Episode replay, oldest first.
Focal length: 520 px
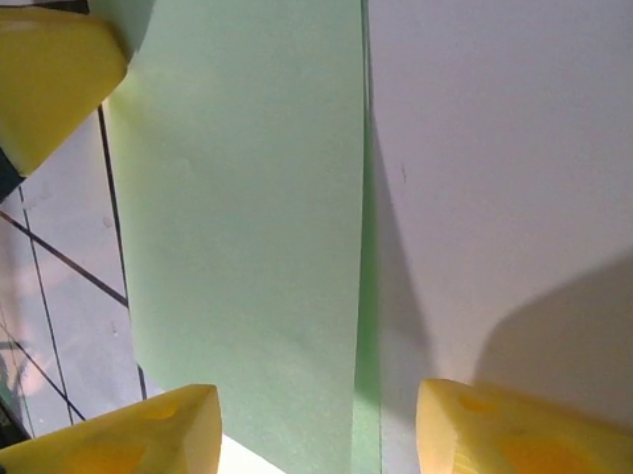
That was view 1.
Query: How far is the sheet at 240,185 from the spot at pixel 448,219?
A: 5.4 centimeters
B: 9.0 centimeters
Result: A
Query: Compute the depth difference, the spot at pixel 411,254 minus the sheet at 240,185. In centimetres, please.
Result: -2.9 centimeters
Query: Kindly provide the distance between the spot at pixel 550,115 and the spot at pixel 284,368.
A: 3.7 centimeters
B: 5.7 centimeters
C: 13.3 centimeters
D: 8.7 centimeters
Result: D
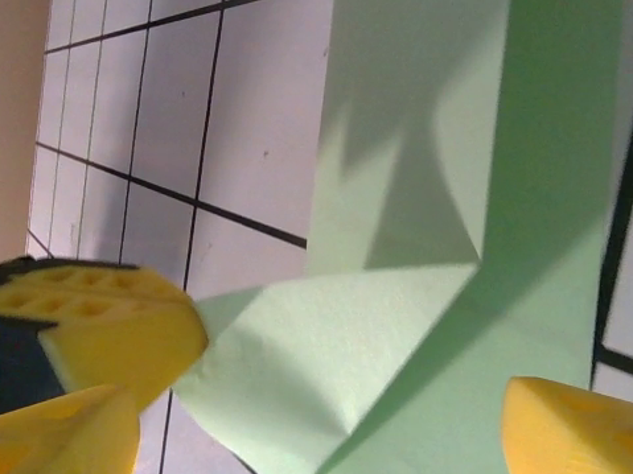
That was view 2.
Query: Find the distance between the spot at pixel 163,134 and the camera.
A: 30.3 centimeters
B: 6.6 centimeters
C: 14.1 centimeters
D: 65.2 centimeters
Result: A
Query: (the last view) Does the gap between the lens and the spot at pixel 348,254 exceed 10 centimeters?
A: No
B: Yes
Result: B
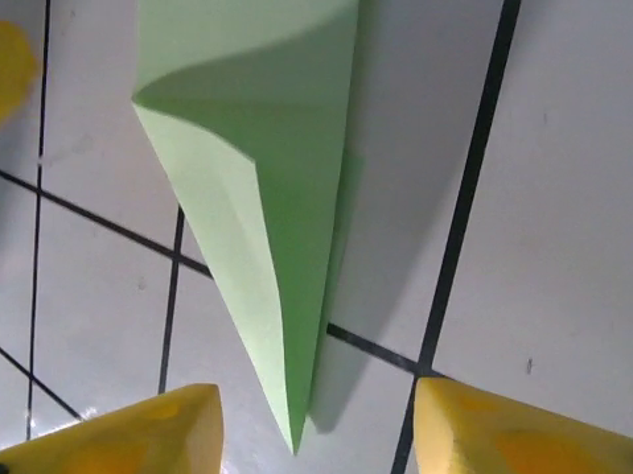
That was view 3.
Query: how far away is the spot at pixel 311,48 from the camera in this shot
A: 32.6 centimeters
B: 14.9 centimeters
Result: B
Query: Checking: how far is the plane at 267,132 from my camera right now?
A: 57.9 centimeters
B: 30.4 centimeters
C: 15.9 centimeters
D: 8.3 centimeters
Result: C
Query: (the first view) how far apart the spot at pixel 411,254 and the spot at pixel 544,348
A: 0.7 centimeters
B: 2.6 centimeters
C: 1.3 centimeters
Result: B
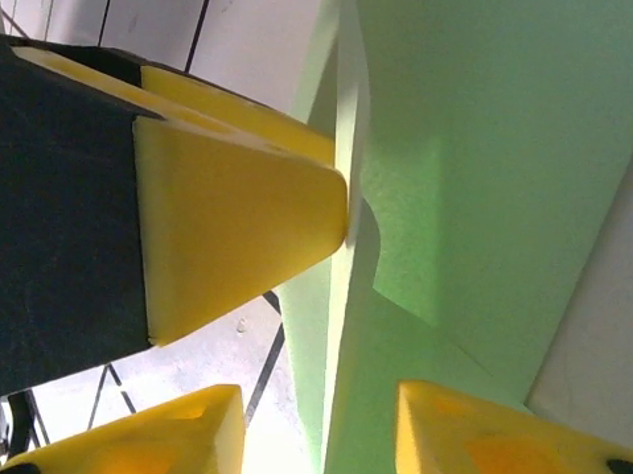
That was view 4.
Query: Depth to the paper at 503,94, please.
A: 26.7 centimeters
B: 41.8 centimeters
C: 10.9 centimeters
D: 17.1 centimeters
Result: C
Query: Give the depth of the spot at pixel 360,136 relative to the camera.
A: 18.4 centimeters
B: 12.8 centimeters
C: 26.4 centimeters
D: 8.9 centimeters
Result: B
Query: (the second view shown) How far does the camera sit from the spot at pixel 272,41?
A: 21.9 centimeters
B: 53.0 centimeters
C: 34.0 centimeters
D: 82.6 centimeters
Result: A
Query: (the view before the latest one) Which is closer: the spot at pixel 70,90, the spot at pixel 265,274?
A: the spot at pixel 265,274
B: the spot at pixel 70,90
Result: A
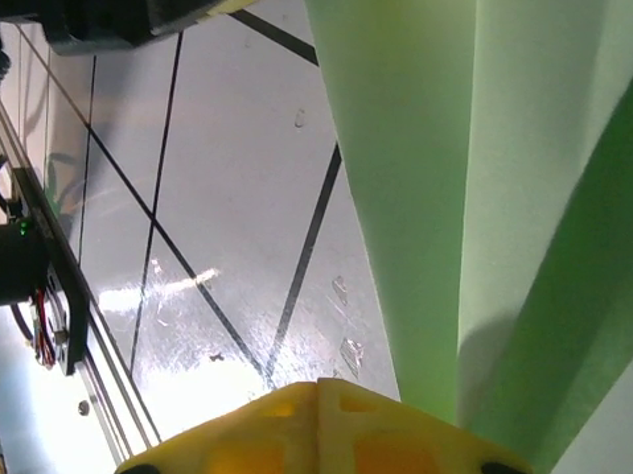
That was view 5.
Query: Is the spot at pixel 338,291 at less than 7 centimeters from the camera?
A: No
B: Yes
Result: A
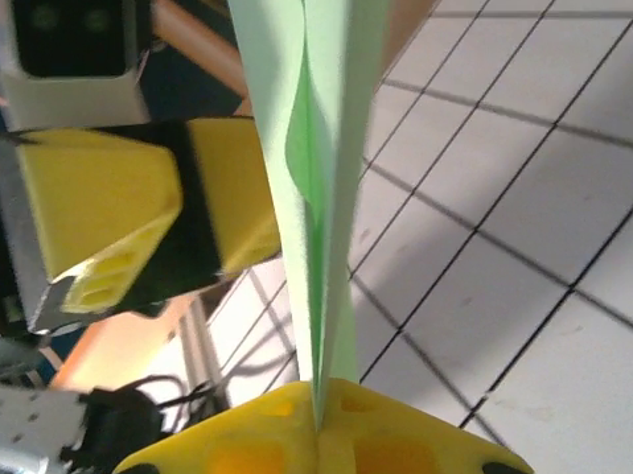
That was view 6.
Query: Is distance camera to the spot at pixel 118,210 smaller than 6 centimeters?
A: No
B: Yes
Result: A
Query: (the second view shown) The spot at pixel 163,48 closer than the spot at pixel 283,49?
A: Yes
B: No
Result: B
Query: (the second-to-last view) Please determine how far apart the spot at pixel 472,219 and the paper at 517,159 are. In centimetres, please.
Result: 1.5 centimeters
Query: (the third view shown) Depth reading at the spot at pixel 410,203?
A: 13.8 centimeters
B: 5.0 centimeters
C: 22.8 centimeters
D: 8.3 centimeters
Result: A
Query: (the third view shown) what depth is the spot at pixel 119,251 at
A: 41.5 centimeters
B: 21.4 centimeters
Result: B
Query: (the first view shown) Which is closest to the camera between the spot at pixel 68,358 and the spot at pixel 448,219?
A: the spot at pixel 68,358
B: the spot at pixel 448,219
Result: B
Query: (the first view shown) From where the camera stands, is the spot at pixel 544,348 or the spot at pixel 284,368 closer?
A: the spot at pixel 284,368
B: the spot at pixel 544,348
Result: B
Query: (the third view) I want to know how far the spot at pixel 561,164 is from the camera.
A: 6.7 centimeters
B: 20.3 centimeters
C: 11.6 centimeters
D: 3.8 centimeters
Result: C
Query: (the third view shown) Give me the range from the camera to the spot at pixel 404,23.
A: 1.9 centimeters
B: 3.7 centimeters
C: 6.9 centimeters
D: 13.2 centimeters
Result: D
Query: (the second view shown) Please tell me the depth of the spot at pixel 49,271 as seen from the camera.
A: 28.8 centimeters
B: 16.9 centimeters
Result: B
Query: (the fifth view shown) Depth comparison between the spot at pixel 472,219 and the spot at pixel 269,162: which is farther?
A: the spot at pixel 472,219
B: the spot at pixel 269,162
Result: B
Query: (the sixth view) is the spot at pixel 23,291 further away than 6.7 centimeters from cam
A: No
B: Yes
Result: B
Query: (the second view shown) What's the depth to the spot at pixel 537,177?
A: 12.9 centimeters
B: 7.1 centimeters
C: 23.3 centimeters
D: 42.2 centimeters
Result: A
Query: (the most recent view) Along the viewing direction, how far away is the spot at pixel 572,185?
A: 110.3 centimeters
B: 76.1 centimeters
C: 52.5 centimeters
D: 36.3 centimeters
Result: D
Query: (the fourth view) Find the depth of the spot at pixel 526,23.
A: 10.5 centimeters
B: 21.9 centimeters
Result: A
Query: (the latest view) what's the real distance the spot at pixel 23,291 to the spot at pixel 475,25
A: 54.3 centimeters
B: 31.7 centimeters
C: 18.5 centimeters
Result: A
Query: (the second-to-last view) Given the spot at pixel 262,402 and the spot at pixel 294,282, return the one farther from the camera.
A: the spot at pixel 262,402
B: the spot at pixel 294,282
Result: B
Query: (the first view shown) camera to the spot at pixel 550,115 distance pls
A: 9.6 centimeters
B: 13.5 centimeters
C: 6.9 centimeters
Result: C
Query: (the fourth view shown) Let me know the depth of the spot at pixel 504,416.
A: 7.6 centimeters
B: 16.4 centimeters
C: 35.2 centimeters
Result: A
